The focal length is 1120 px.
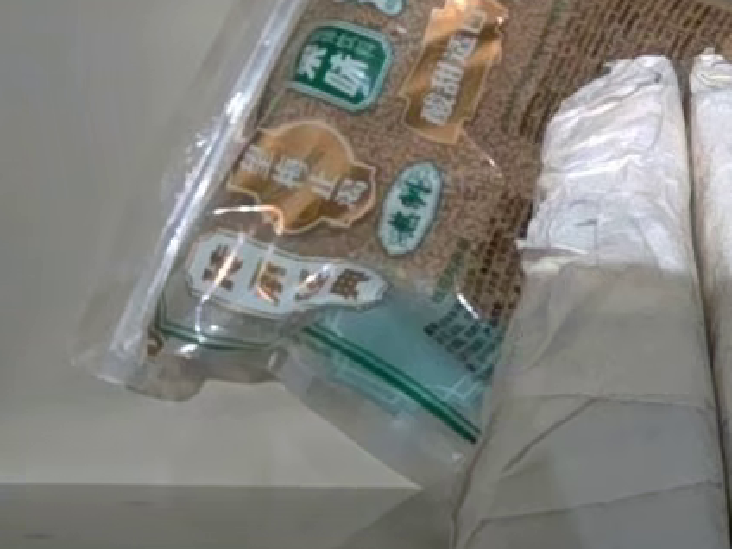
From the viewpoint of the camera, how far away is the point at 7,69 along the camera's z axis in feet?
1.56

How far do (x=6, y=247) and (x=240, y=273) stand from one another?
5.91 inches

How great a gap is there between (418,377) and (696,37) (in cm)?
13.2

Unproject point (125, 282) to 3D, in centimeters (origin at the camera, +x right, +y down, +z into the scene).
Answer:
(-8.9, 0.2, 45.3)

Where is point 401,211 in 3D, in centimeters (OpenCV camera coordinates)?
(1.2, -2.0, 35.3)

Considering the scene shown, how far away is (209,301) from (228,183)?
0.125 feet

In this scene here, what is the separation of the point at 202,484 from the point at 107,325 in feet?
0.23

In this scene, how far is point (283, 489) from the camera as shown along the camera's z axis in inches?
17.02

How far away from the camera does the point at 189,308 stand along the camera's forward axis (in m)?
0.38

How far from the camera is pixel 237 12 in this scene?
0.43 metres

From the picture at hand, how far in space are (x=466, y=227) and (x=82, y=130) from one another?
19.0 cm

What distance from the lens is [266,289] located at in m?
0.36

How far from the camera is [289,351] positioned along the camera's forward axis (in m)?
0.36

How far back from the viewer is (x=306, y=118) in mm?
367

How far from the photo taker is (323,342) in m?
0.35

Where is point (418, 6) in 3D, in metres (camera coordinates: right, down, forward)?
(0.017, -0.087, 0.359)

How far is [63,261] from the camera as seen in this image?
0.47 meters
